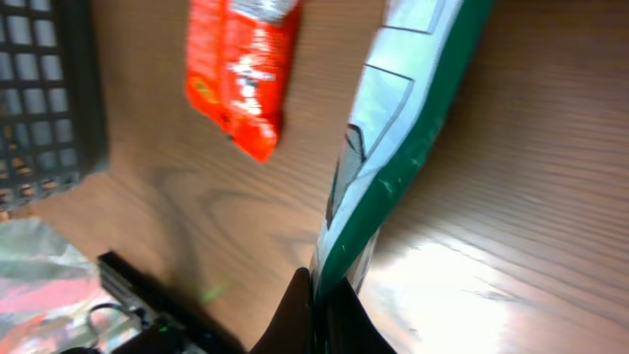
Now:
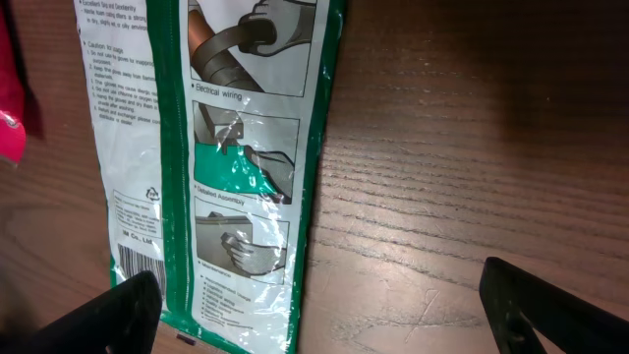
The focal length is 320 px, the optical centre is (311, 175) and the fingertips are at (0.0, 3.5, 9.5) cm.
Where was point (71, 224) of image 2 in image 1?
[271, 216]
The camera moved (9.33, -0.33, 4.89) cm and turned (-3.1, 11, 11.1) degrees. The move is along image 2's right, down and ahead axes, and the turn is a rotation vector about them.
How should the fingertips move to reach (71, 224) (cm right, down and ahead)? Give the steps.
Match in image 1: (271, 216)
Lens distortion: small
With the camera's turn undone = (271, 216) rotated by (3.1, -11, -11.1) degrees = (215, 213)
Disparity in x = 215 - 71 = 144 px
Pixels from centre = 215 - 311 = -96 px
Depth = (focal length × move right - pixels from centre × move ahead) / disparity = (320 × 9.33 - (-96) × 4.89) / 144 = (2985.6 - (-469.44)) / 144 = 3455.04 / 144 = 24.0 cm
Right of the camera ≈ -18.3 cm
Down from the camera ≈ 3.7 cm
From the fingertips = (right, down, depth) - fingertips = (-18.3, 3.7, 24.0) - (0.0, 3.5, 9.5) = (-18.3, 0.2, 14.5) cm
Between the fingers? no
